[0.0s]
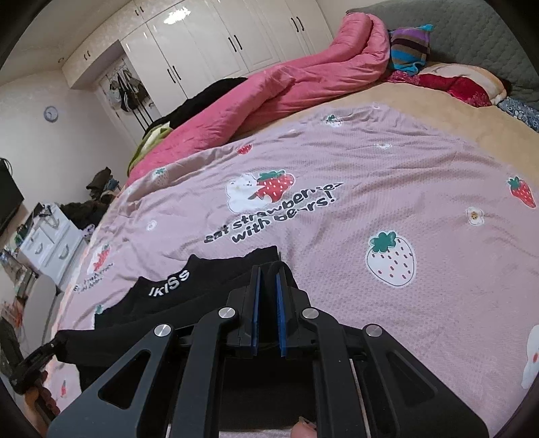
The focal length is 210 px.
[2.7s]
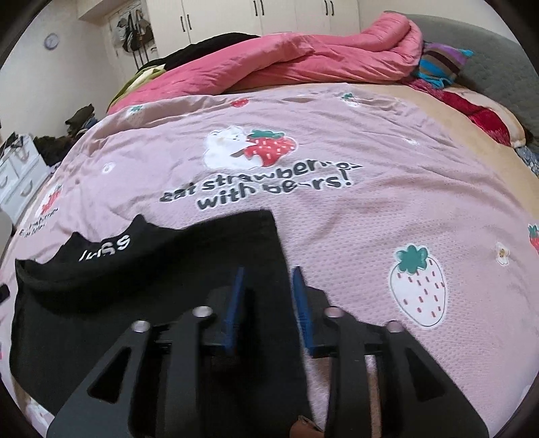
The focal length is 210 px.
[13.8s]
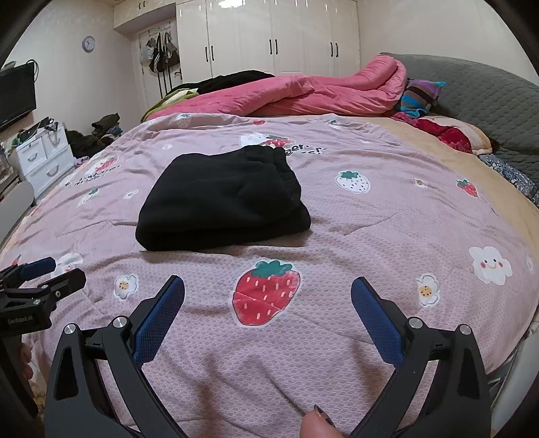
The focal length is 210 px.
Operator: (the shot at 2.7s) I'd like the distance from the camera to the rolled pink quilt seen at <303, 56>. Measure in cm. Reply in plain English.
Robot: By my estimate, the rolled pink quilt seen at <303, 56> is 60.7 cm from the camera.
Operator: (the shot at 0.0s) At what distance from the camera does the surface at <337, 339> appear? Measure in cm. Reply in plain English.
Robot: The surface at <337, 339> has a depth from the camera of 6.1 cm.
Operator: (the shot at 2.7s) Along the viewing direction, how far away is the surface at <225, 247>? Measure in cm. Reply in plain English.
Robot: The image puts the surface at <225, 247> at a depth of 16.4 cm.
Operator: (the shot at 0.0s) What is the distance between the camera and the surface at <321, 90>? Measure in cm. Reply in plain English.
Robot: By my estimate, the surface at <321, 90> is 73.4 cm from the camera.
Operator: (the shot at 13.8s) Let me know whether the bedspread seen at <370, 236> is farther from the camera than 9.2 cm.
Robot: yes
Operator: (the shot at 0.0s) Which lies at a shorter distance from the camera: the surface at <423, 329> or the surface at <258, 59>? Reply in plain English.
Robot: Weighing the surface at <423, 329> against the surface at <258, 59> for camera distance, the nearer is the surface at <423, 329>.
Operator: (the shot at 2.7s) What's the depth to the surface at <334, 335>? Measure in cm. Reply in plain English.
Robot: The distance between the lens and the surface at <334, 335> is 6.6 cm.
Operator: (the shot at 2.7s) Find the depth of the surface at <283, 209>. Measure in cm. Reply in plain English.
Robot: From the lens, the surface at <283, 209> is about 20.3 cm away.
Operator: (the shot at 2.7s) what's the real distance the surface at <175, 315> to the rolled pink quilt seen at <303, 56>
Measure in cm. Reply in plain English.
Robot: In the real scene, the surface at <175, 315> and the rolled pink quilt seen at <303, 56> are separated by 87.7 cm, point to point.
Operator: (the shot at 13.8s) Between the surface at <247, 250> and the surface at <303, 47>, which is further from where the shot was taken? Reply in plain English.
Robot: Between the surface at <303, 47> and the surface at <247, 250>, the one lying at greater depth is the surface at <303, 47>.
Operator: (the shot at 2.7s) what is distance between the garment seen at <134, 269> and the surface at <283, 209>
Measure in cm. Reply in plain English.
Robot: The actual distance between the garment seen at <134, 269> and the surface at <283, 209> is close to 14.9 cm.
